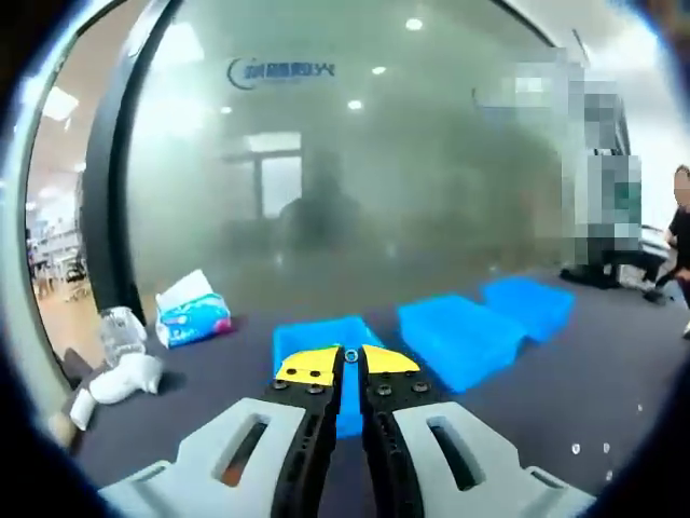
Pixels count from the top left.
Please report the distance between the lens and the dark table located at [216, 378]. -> 24.5 cm
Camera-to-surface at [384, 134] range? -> 44.7 cm
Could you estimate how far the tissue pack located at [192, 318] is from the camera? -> 30.9 cm
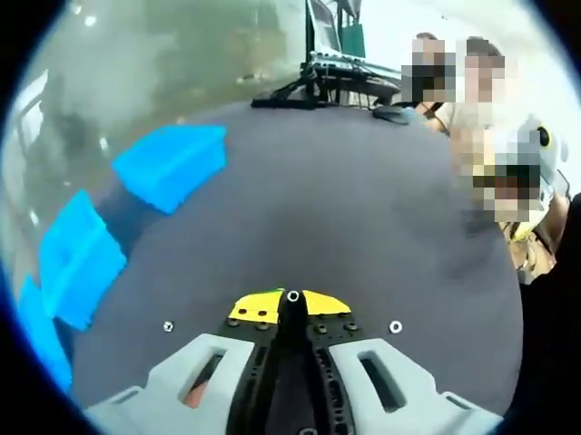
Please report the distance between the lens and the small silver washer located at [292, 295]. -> 11.6 cm
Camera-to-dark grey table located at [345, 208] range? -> 18.0 cm
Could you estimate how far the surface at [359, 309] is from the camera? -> 11.1 cm
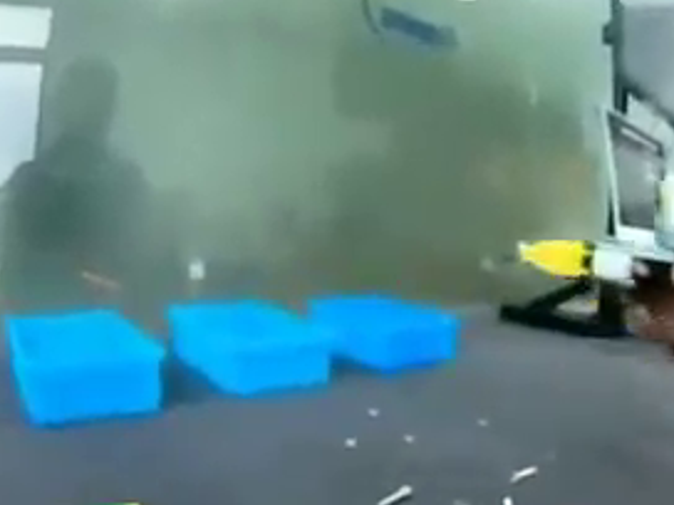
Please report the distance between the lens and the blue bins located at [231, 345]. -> 44.4 cm
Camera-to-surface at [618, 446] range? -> 36.4 cm
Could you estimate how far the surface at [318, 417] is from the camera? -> 41.3 cm
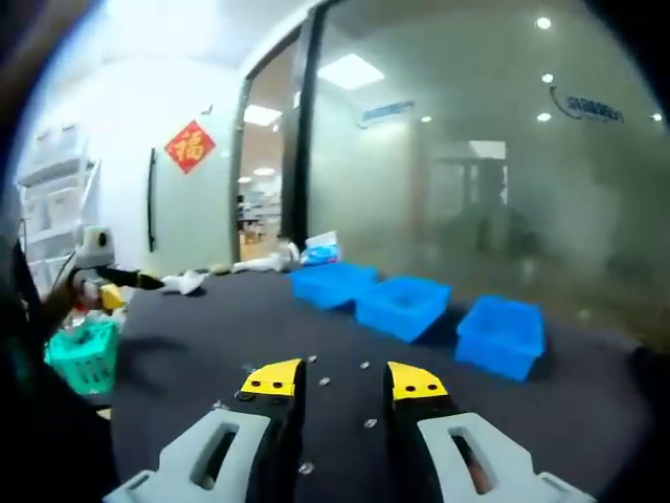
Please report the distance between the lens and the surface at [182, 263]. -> 139.4 cm
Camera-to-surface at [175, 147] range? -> 115.5 cm
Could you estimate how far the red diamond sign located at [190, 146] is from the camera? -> 123.1 cm
